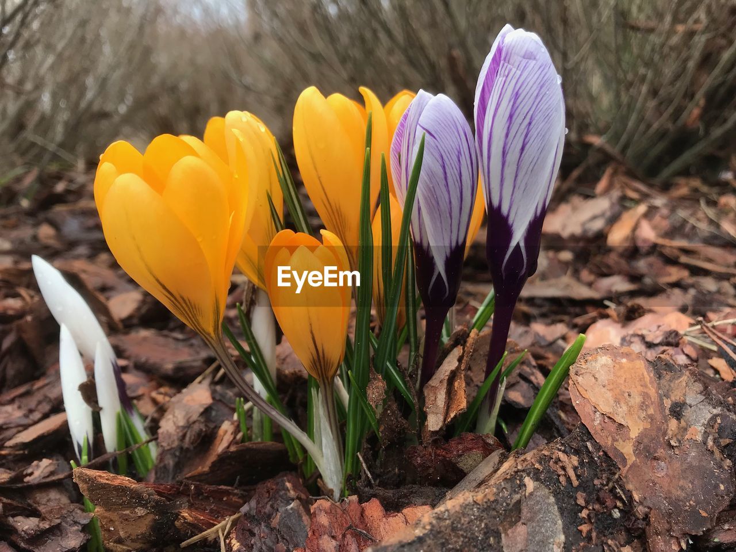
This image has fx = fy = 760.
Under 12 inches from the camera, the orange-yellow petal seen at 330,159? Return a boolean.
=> True
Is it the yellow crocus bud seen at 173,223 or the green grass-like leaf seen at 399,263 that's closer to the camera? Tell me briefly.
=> Closer: the yellow crocus bud
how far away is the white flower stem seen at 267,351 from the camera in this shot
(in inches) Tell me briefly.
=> Close to 7.2 inches.
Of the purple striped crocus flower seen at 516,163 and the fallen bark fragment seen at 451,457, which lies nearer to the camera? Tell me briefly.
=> The nearer one is the purple striped crocus flower.
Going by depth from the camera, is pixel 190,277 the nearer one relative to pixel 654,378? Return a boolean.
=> True
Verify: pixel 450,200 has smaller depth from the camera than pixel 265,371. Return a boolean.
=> True
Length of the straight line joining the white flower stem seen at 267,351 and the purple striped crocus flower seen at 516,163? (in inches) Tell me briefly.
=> That's roughly 3.1 inches.
